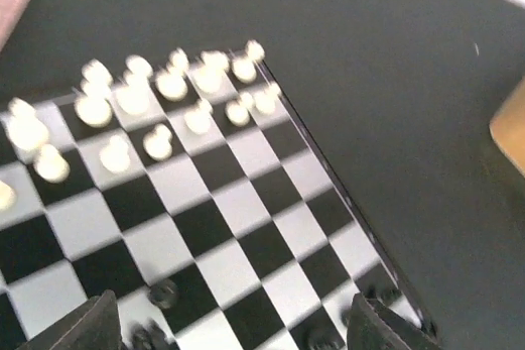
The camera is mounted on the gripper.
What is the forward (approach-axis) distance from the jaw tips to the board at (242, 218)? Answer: About 6.1 in.
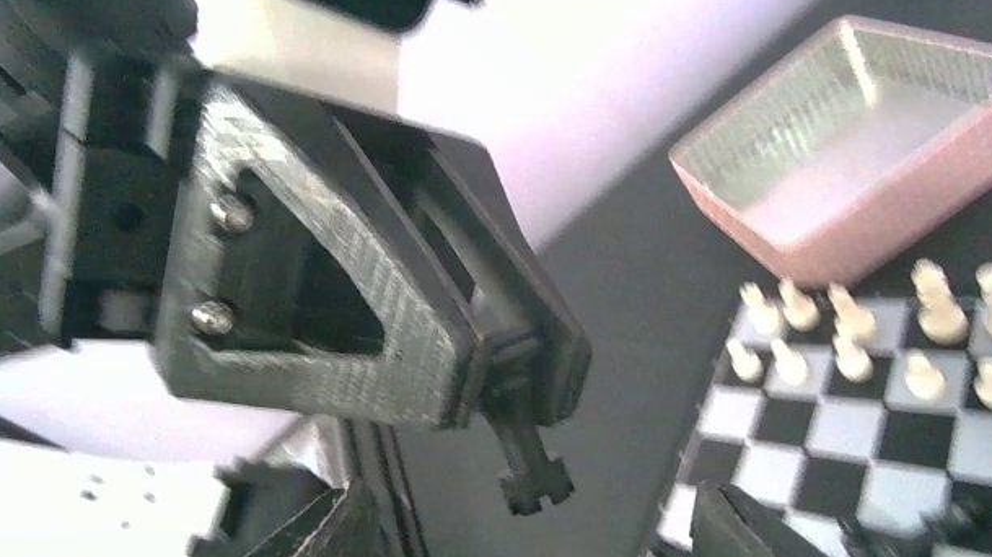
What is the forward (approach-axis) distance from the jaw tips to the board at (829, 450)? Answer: About 7.2 in.
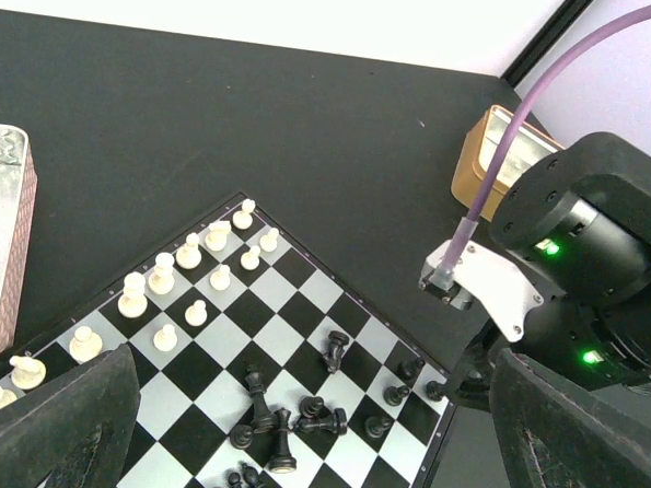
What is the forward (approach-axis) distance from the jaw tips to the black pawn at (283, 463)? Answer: About 4.3 in.
